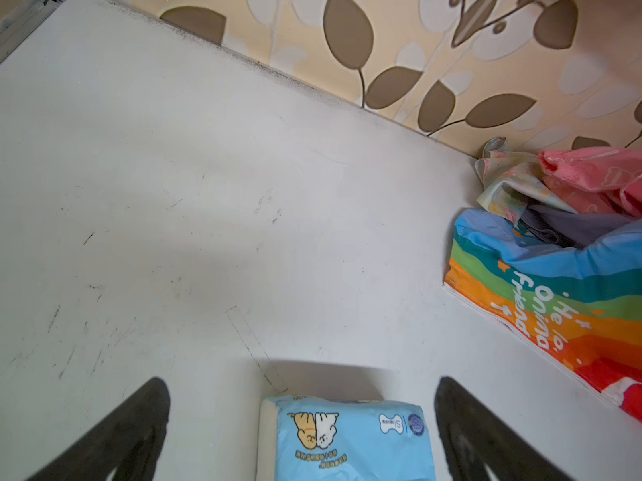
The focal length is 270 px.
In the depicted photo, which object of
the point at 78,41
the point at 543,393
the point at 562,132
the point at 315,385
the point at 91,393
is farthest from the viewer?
the point at 562,132

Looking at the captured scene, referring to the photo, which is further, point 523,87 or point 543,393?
point 523,87

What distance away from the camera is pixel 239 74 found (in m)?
0.404

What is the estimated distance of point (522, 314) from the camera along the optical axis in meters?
0.436

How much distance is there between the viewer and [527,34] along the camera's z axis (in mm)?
433

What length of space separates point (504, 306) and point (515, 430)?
15.5cm

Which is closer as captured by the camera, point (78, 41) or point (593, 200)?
point (78, 41)

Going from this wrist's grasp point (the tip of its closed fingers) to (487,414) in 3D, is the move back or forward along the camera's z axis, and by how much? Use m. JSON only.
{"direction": "back", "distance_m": 0.017}

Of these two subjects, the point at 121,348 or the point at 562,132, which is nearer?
the point at 121,348

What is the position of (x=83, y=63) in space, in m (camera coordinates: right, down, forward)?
(-0.284, -0.198, 0.300)

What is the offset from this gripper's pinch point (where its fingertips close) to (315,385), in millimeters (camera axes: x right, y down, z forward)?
(1, 83, 170)

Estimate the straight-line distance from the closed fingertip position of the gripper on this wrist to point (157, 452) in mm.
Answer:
49

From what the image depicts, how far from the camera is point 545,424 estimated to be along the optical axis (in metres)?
0.370

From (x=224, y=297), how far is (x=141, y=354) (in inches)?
3.14

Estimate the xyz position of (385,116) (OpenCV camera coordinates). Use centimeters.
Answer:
(12.7, -23.2, 54.6)

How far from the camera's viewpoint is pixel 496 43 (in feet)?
1.450

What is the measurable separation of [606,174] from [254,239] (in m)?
0.622

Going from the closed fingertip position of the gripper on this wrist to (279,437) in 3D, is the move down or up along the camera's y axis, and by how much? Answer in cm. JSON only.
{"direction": "down", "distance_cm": 7.6}

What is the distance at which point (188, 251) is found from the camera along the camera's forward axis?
264mm

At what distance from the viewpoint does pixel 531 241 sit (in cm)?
53.1

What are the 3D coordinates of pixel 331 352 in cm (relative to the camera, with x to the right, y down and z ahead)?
(0.9, 11.0, 28.5)

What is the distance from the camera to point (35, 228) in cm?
21.6

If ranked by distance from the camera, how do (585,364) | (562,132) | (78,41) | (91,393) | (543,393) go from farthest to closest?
(562,132) → (585,364) → (543,393) → (78,41) → (91,393)

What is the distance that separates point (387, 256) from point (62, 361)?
348 mm

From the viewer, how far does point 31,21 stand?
0.299 m

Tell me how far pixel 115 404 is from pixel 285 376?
137 millimetres

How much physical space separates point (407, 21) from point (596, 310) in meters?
0.493
